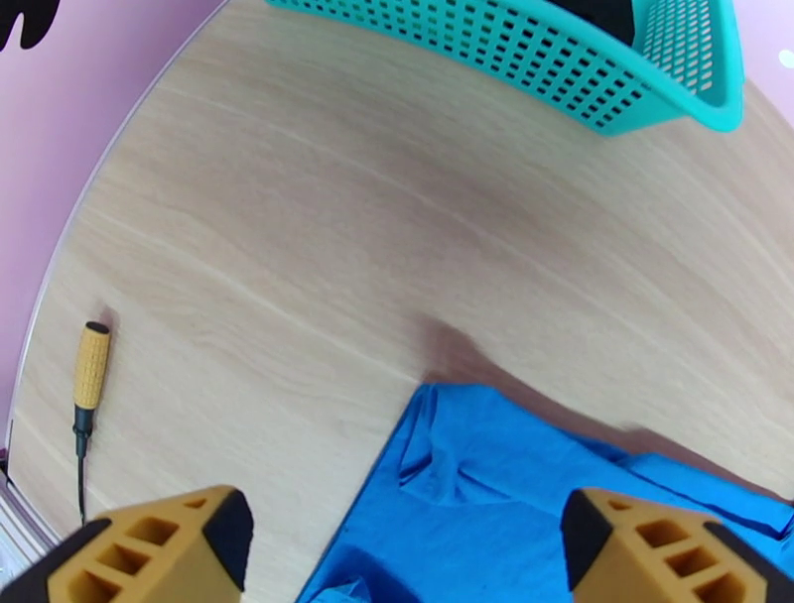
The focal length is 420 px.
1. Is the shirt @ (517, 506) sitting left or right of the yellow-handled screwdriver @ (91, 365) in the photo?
right
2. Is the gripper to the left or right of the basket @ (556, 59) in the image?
left
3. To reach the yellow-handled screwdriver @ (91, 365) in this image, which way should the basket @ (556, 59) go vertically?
down
